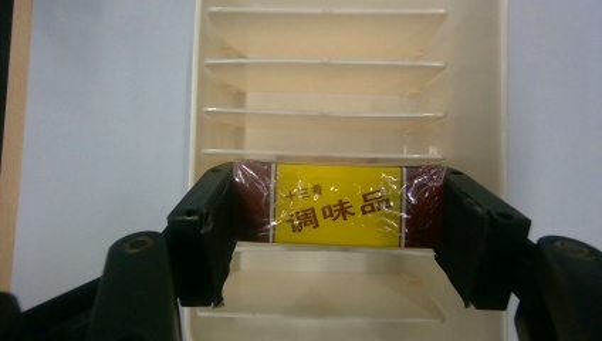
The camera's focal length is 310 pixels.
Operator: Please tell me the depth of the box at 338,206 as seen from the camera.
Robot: The z-distance from the camera to the box at 338,206 is 7.9 cm.
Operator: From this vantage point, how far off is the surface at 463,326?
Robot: The surface at 463,326 lies at roughly 13.9 cm from the camera.
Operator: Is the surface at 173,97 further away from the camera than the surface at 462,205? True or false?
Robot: true
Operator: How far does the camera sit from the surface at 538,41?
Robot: Along the camera's viewing axis, the surface at 538,41 is 21.5 cm out.
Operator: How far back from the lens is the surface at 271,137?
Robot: The surface at 271,137 is at a depth of 21.3 cm.
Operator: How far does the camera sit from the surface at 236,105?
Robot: Measured from the camera, the surface at 236,105 is 21.3 cm away.
